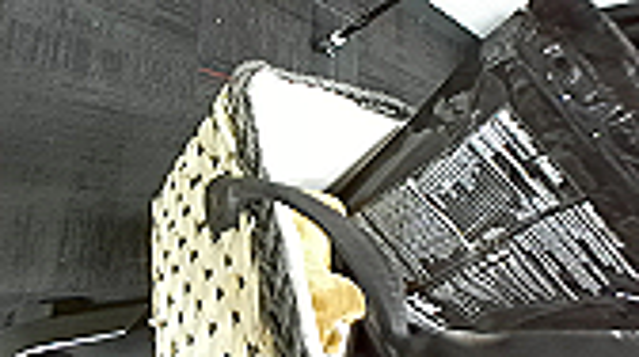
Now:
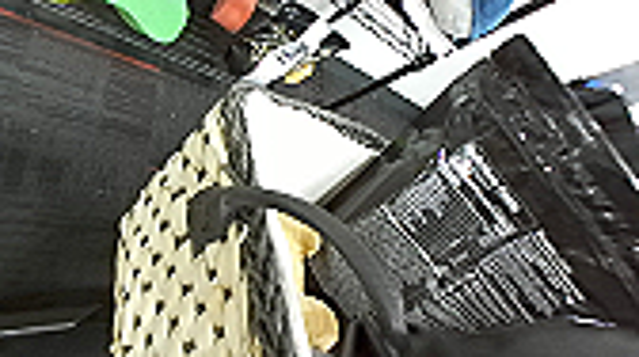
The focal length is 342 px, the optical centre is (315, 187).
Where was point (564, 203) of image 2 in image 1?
[616, 172]
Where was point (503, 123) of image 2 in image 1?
[544, 85]
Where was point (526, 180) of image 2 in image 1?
[571, 148]
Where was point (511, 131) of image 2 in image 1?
[553, 93]
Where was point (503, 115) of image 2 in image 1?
[543, 76]
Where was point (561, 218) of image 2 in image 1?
[611, 190]
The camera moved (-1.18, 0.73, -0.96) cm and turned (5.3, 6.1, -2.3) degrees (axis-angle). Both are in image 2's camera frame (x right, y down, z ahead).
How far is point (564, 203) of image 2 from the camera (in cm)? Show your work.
Same point in image 1: (616, 172)
Lens distortion: small
Corrected for the turn = (616, 172) rotated by (-5.3, -6.1, 2.3) degrees = (557, 214)
Parallax in y = 214 − 203 = 11 px
Pixels from centre = 214 − 187 = 27 px
Depth = (focal length × move down − pixels from centre × move ahead) ÷ parallax = (342 × 0.73 − 27 × (-0.96)) ÷ 11 = (249.66 − (-25.92)) ÷ 11 = 275.58 ÷ 11 = 25.1 cm
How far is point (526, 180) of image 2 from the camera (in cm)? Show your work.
Same point in image 1: (571, 148)
Lens distortion: small
Corrected for the turn = (571, 148) rotated by (-5.3, -6.1, 2.3) degrees = (518, 190)
Parallax in y = 190 − 180 = 10 px
Pixels from centre = 190 − 187 = 3 px
Depth = (focal length × move down − pixels from centre × move ahead) ÷ parallax = (342 × 0.73 − 3 × (-0.96)) ÷ 10 = (249.66 − (-2.88)) ÷ 10 = 252.54 ÷ 10 = 25.3 cm
